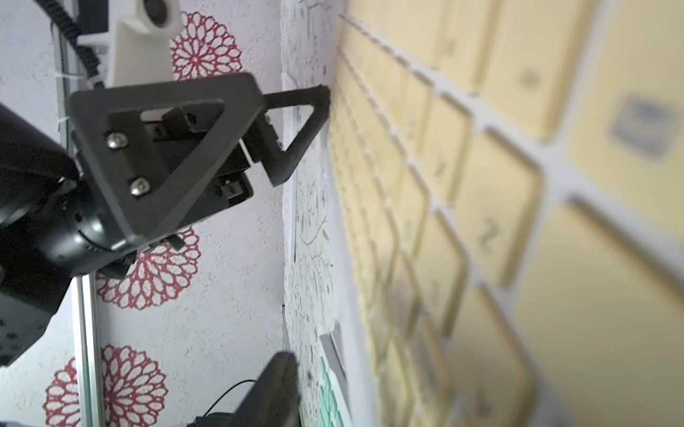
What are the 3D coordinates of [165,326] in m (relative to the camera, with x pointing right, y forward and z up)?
(-0.362, 0.796, -0.213)

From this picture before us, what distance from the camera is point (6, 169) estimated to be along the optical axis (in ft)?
0.656

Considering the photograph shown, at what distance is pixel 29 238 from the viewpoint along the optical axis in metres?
0.230

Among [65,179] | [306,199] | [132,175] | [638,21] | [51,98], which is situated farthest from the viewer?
[51,98]

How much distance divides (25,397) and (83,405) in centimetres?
10.2

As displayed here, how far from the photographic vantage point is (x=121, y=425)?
0.822m

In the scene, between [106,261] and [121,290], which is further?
[121,290]

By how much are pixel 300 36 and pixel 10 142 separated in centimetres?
28.3

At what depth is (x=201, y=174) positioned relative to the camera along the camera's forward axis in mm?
151

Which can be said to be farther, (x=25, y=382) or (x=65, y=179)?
(x=25, y=382)

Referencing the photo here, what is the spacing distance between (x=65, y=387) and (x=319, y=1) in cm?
84.8

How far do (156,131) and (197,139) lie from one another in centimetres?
1.7

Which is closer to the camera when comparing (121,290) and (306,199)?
(306,199)

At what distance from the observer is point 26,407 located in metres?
0.758

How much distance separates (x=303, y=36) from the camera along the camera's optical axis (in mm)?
374

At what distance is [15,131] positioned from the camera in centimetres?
19.7

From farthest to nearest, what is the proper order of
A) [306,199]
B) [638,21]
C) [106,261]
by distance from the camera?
[306,199] > [106,261] > [638,21]

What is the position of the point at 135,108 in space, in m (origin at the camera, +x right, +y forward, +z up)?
(-0.084, 0.149, 0.041)

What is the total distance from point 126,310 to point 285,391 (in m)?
0.816

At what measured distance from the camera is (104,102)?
146mm

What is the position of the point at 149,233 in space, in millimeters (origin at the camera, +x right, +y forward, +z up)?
(-74, 146, -6)

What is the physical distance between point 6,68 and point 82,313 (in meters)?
0.427

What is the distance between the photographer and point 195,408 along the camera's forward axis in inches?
33.55
